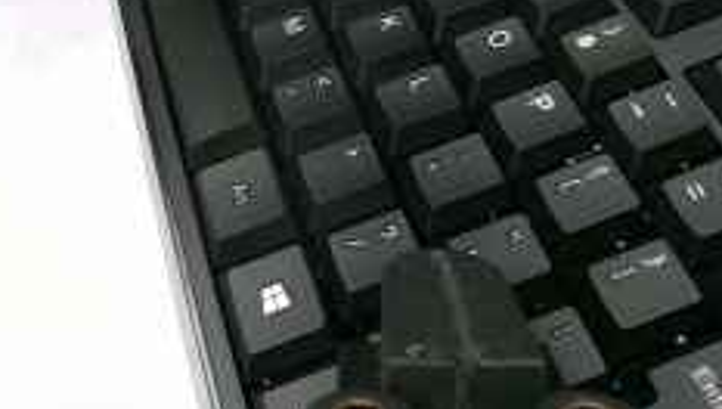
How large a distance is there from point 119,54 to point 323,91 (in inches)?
2.81

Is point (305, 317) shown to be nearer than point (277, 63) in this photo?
Yes

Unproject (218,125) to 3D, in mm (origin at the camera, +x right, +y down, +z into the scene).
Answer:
(-29, -16, 141)

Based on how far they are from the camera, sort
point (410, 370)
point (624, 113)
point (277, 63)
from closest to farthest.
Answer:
point (410, 370)
point (624, 113)
point (277, 63)

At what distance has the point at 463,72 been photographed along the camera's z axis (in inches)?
5.45

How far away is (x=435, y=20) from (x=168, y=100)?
6.2 cm

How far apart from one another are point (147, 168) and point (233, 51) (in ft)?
0.112

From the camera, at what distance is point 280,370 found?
4.46 inches

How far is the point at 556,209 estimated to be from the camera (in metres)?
0.117

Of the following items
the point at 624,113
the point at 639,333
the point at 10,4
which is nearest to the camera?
the point at 639,333

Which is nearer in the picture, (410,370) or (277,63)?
(410,370)

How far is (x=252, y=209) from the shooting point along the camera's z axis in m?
0.128

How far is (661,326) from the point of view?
105 millimetres

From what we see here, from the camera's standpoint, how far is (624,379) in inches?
4.02

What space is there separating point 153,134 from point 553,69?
0.282 ft

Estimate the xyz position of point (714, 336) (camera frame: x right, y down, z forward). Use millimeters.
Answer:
(56, 21, 104)

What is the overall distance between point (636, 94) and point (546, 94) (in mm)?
16

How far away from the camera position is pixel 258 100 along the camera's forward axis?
0.149 m

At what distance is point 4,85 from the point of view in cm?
18.2

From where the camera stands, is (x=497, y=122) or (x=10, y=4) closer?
(x=497, y=122)

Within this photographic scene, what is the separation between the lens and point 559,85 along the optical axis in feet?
0.428

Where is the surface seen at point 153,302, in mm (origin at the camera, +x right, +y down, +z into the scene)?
(-43, 20, 140)

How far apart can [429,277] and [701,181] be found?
59 mm
